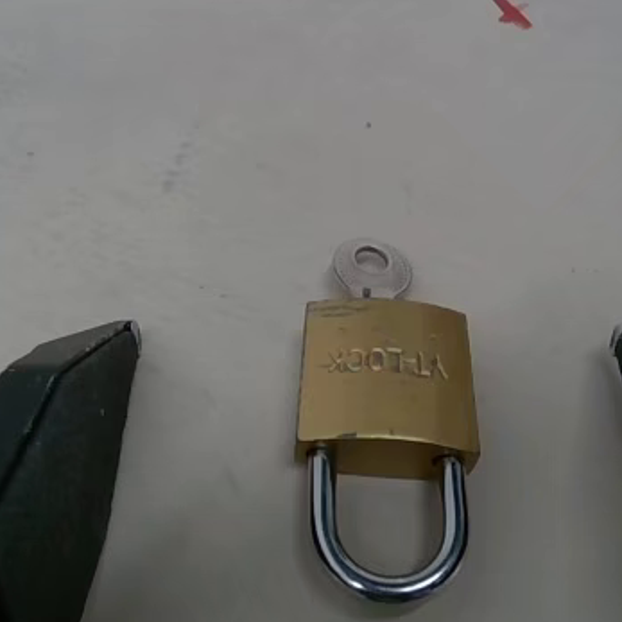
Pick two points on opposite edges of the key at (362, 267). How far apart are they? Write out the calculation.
True size ≈ 1.3 cm
Edge pixels: (332, 266), (411, 270)
Size in the image = √((411 − 332)² + (270 − 266)²) = 79 px
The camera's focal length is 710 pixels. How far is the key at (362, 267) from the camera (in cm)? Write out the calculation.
Depth = focal length × true size / size in the image = 710 × 1.3 / 79 = 11.7 cm
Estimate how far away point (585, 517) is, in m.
0.09
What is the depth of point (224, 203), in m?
0.12
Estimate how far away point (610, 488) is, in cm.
9.7
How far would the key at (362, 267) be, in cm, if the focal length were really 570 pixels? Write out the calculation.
Depth = focal length × true size / size in the image = 570 × 1.3 / 79 = 9.4 cm
